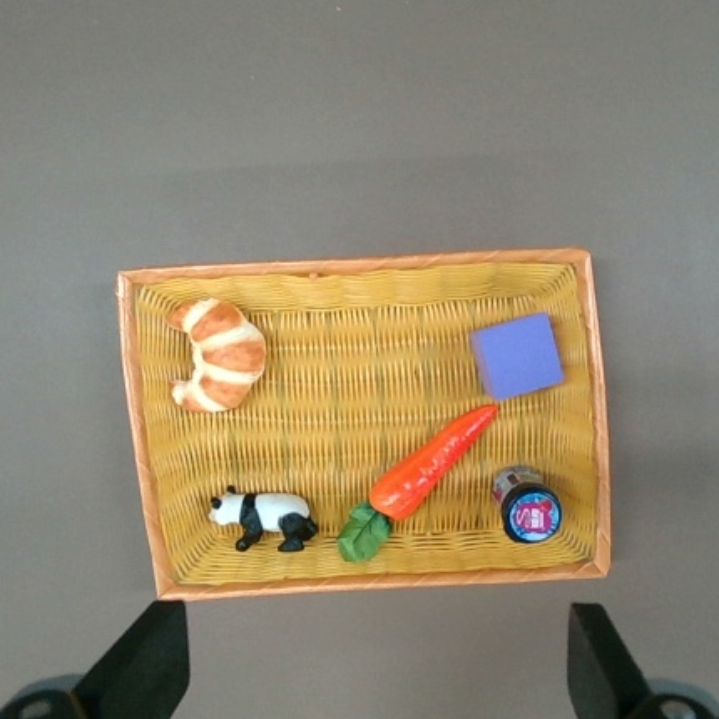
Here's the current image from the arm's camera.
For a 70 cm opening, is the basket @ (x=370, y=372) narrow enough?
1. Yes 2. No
1.

